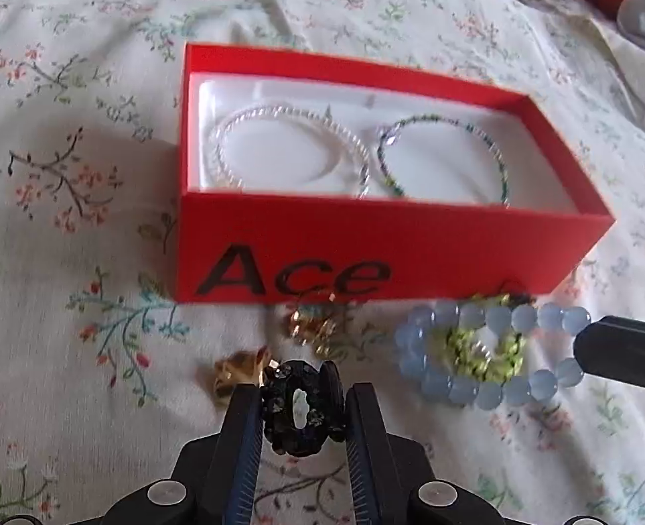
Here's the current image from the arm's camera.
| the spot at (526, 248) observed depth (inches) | 7.4 |
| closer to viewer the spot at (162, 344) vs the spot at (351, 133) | spot at (162, 344) |
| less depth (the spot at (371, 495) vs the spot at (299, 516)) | spot at (371, 495) |
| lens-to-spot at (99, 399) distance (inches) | 5.6 |
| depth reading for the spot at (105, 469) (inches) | 5.1 |
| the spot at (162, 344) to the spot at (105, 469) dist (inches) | 1.9 |
